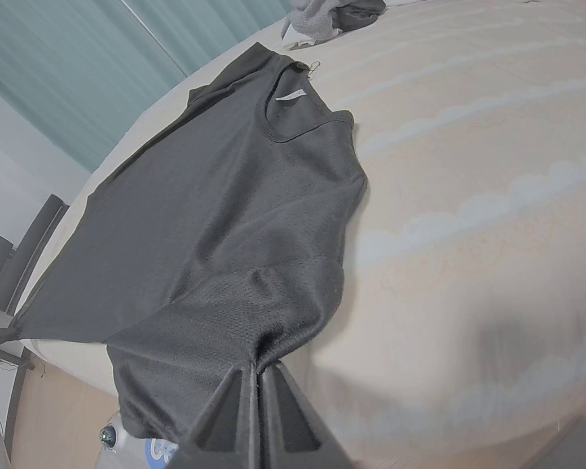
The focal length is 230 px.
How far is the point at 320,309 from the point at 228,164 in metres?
0.160

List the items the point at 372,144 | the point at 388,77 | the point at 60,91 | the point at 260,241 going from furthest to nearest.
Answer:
the point at 60,91, the point at 388,77, the point at 372,144, the point at 260,241

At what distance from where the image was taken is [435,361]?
77 millimetres

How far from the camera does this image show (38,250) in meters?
1.270

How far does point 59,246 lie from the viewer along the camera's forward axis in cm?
44.8

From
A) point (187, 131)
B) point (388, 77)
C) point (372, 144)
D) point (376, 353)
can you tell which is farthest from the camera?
point (187, 131)

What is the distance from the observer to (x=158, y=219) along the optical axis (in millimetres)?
215

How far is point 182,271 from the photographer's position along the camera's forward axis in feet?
0.490

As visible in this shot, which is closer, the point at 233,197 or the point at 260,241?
the point at 260,241

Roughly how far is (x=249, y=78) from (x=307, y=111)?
0.228m

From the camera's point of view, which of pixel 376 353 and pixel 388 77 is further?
pixel 388 77

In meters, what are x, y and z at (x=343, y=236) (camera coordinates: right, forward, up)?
(0.025, 0.116, -0.001)

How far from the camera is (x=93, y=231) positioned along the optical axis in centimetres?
31.3

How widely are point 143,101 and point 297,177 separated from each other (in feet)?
6.511

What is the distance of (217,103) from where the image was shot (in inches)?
14.23

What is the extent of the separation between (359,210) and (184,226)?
14.0 centimetres

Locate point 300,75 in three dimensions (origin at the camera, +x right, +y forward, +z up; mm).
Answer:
(16, 266, 202)

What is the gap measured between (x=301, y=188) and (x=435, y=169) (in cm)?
8.0

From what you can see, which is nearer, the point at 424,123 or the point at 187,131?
the point at 424,123

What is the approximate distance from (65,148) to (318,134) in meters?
2.878

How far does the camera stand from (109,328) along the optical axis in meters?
0.155

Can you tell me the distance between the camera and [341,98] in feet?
0.664

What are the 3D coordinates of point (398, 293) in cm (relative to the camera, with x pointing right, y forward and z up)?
(4.5, 9.6, -2.5)
